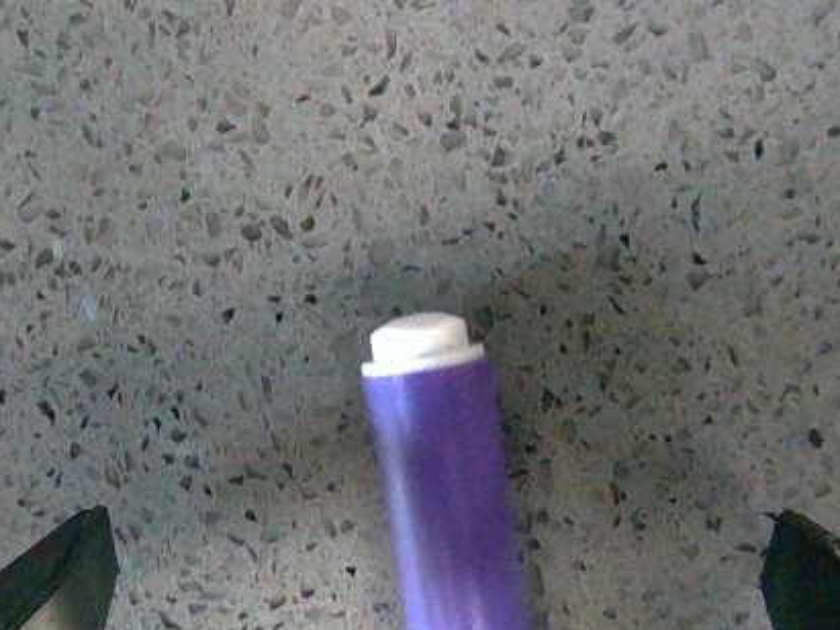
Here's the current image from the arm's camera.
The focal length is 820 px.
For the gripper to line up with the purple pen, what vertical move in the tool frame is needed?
down by 2mm
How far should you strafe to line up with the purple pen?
right by 3mm
